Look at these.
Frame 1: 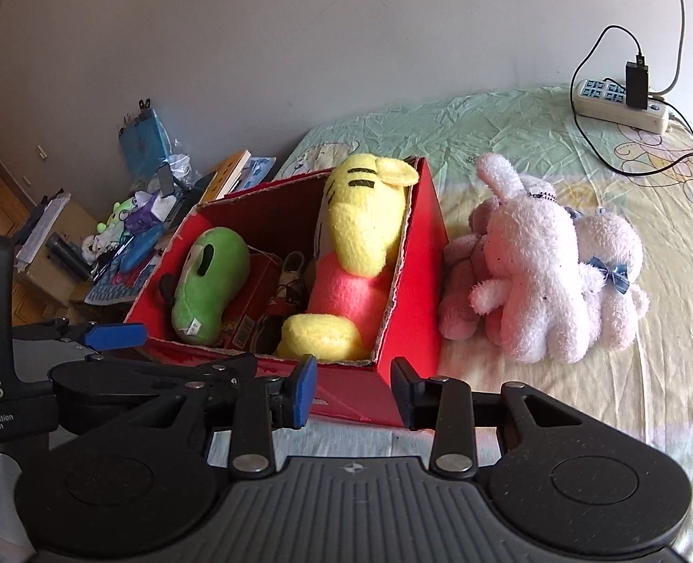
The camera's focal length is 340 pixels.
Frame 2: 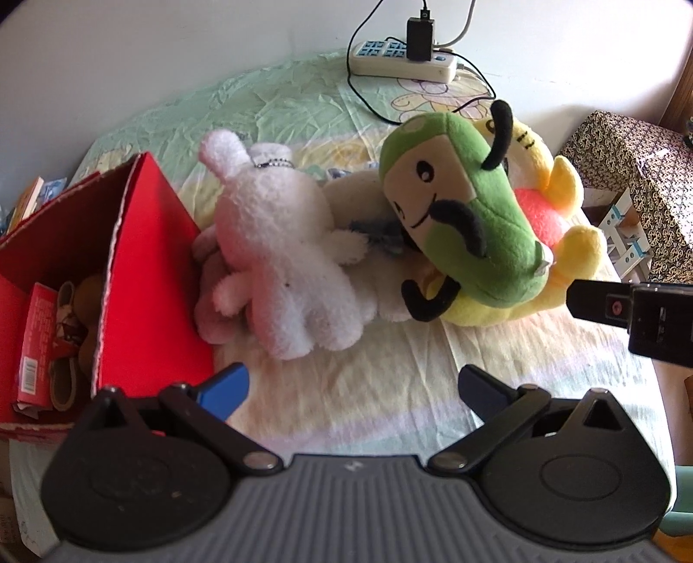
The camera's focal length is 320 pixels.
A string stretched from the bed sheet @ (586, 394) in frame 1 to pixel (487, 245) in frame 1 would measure 14.6 centimetres.
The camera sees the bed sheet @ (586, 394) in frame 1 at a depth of 21.3 centimetres.
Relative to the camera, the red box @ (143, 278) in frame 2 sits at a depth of 16.2 centimetres.
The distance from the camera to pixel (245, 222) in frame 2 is 17.4 centimetres.
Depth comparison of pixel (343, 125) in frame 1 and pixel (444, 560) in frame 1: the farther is pixel (343, 125) in frame 1.
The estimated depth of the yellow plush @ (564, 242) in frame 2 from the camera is 16.3 centimetres.
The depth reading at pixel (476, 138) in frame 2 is 15.6 centimetres.
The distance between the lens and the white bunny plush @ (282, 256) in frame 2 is 18.0 centimetres.
